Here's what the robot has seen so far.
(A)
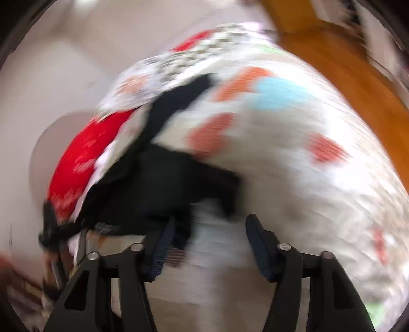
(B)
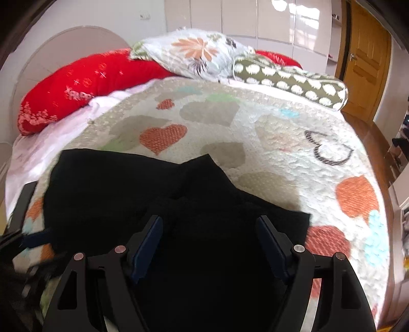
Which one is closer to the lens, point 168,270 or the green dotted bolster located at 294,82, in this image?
point 168,270
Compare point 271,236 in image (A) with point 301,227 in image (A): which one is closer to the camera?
point 271,236 in image (A)
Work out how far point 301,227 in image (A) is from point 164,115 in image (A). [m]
about 0.391 metres
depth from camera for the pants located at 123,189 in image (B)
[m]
about 0.167 metres
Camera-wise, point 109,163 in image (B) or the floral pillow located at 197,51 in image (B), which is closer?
point 109,163 in image (B)
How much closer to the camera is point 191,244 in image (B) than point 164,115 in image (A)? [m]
0.260 metres
